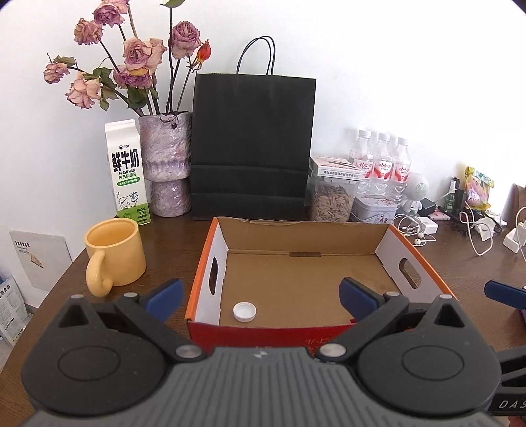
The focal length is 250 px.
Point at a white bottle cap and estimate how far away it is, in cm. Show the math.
Pixel: (244, 311)
Edge pixels: (233, 312), (256, 312)
Apparent size = 256 - 233 = 23 px
Real size: about 3.1 cm
Distance = focal length * real size / apparent size = 250 * 3.1 / 23 = 33.7 cm
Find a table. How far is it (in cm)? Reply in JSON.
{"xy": [164, 236], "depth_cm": 48.0}
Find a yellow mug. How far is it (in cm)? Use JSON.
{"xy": [115, 256], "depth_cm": 30.9}
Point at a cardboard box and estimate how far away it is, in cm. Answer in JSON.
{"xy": [306, 279], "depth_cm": 38.5}
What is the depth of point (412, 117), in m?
0.573
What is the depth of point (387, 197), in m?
0.627
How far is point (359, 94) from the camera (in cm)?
55.0
